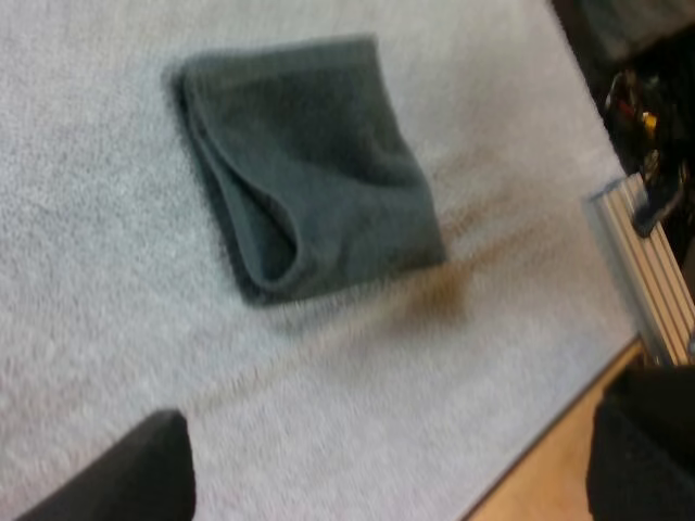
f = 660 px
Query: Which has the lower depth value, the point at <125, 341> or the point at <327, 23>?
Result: point at <125, 341>
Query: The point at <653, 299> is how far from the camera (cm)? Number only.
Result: 58.0
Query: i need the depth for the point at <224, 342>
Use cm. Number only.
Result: 33.6
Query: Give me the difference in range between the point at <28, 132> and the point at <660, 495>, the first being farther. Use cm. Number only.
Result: 22.5
